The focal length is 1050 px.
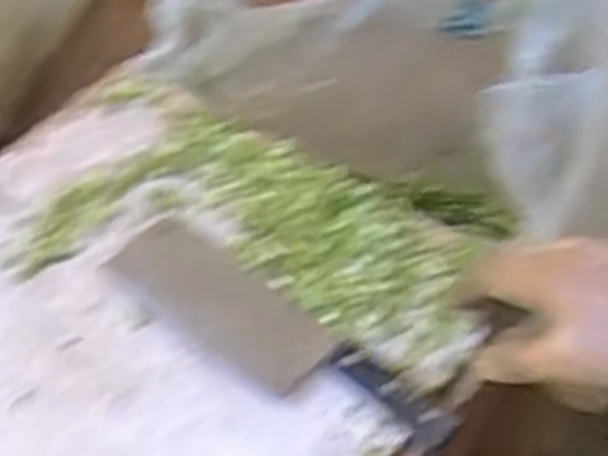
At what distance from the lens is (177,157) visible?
2.692 feet

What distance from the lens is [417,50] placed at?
1057 millimetres

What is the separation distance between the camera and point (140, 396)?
68.2 cm

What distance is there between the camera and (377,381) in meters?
0.666

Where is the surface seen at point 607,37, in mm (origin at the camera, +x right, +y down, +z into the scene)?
(267, -167, 917)

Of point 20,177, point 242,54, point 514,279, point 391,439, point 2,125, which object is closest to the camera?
point 514,279

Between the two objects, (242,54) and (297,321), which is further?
(242,54)

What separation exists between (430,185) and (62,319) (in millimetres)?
555

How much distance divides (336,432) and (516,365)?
14.1 cm

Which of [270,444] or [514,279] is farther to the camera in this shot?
[270,444]

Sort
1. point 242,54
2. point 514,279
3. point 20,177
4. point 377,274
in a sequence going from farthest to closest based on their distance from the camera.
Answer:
point 242,54 → point 20,177 → point 377,274 → point 514,279

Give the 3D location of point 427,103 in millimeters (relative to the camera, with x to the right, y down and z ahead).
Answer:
(128, -128, 1084)

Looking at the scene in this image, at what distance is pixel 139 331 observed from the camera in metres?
0.715

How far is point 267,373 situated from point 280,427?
41mm

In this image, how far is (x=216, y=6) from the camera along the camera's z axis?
0.954 metres

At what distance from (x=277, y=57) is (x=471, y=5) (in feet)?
0.659

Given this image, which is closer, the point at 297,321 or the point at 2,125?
the point at 297,321

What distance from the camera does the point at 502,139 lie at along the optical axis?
0.860m

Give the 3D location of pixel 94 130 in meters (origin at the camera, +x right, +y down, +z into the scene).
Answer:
(-0.163, -0.076, 0.832)

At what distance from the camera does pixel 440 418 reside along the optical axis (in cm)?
63.5

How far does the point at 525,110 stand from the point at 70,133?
0.362m

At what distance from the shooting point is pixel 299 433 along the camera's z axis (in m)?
0.661

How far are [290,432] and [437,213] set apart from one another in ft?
1.897
